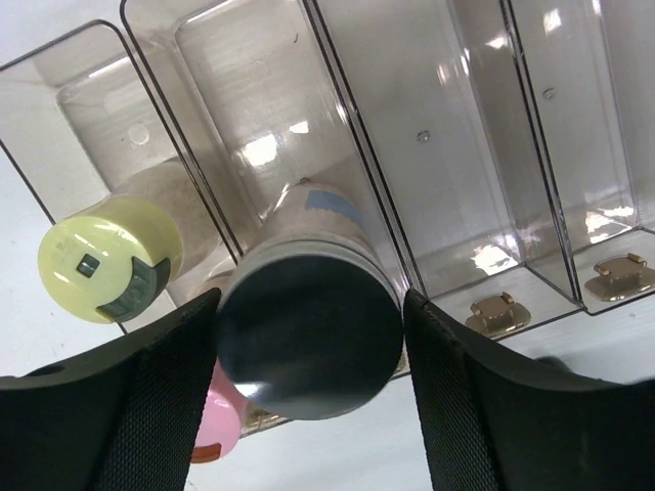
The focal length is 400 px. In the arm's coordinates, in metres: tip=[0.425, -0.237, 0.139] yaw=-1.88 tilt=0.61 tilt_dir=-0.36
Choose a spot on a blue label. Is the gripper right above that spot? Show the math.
Blue label: at (319, 199)
Going straight down, the gripper lands at: (311, 294)
Gap right in the image ≈ 0.003 m
Gap up in the image ≈ 0.026 m
Image right, in the arm's axes = (cos(yaw), sin(yaw)) = (cos(-1.88), sin(-1.88)) = (-0.304, -0.953)
Image up, in the arm's axes = (-sin(yaw), cos(yaw)) = (0.953, -0.304)
Move = gap right × image right + gap up × image up = 0.003 × (-0.304, -0.953) + 0.026 × (0.953, -0.304) = (0.024, -0.011) m
Goal = tip + move = (0.425, -0.237) + (0.024, -0.011) = (0.449, -0.248) m
Distance to move = √(0.024² + (-0.011)²) = 0.026 m
Lined up (within 0.02 m)? 0.026 ≥ 0.02, so no
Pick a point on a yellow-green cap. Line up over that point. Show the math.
Yellow-green cap: at (110, 258)
Going straight down, the gripper lands at: (311, 294)
Gap right in the image ≈ -0.079 m
Gap up in the image ≈ 0.010 m
Image right, in the arm's axes = (cos(yaw), sin(yaw)) = (cos(-1.88), sin(-1.88)) = (-0.304, -0.953)
Image up, in the arm's axes = (-sin(yaw), cos(yaw)) = (0.953, -0.304)
Move = gap right × image right + gap up × image up = -0.079 × (-0.304, -0.953) + 0.010 × (0.953, -0.304) = (0.034, 0.072) m
Goal = tip + move = (0.425, -0.237) + (0.034, 0.072) = (0.459, -0.165) m
Distance to move = √(0.034² + 0.072²) = 0.080 m
Lined up before moving (within 0.02 m)? 0.080 ≥ 0.02, so no
